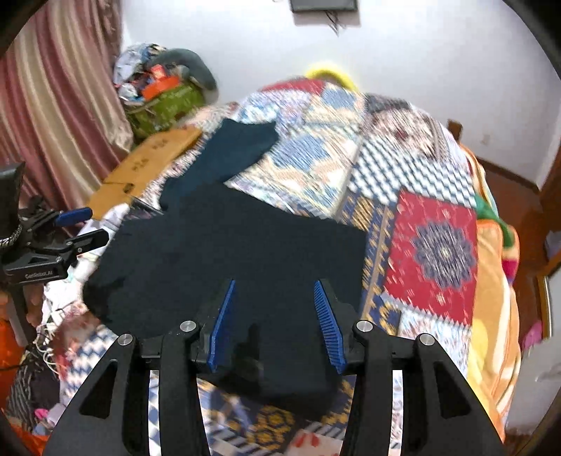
the depth at pixel (195, 234)? No need to be exact.
About 254 mm.
I'm wondering how far pixel (283, 133) is from pixel (195, 234). No need to be exact.
Close to 436 mm.
need distance pixel (254, 181) to pixel (388, 189)
No need to be exact.
227 mm or so.
Please identify which of pixel (148, 71) and pixel (254, 181) is nearest the camera.
Pixel (254, 181) is nearer.
Give me the range from the camera to pixel (424, 366). No need to be exact.
Pixel (424, 366) sits about 49 mm away.
Please estimate how far pixel (148, 71) lies from pixel (172, 270). No need to be exact.
1813 mm or so.
250 mm: is pixel (283, 133) farther than that from the camera? Write 1 for yes and 0 for no.
1
Quick one: depth of pixel (172, 270)? No need to be exact.
It's roughly 226 mm from the lens.
